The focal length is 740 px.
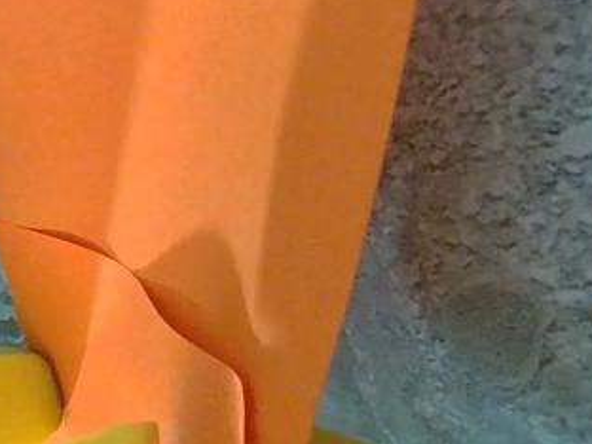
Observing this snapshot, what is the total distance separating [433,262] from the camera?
0.265ft

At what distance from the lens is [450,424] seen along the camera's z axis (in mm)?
86

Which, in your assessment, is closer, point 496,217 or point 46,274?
point 496,217

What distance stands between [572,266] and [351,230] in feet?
0.07

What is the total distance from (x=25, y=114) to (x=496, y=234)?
74 millimetres

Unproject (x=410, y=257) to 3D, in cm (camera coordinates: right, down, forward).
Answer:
(1.2, 0.4, 8.3)

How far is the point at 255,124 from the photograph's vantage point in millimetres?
82

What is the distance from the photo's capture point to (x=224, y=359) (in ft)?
0.29

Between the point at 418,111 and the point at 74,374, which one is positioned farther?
the point at 74,374

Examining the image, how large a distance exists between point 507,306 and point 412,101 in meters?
0.02

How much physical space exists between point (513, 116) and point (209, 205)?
0.118 ft

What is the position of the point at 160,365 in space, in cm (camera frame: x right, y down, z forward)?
(-1.8, 1.9, 9.9)

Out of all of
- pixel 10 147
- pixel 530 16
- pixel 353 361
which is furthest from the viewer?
pixel 10 147

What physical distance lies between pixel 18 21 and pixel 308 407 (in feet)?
0.23

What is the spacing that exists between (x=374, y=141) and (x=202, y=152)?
0.02 m

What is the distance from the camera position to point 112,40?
0.10m

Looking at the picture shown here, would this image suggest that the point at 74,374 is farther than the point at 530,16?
Yes

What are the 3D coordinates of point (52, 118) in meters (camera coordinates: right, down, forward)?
(-0.037, -0.016, 0.109)

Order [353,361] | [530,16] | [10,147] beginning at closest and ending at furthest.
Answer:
[530,16]
[353,361]
[10,147]

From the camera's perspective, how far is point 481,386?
8.2 cm

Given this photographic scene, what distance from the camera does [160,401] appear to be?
99mm

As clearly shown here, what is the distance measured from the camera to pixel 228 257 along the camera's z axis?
87mm

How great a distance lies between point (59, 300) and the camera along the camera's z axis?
119mm
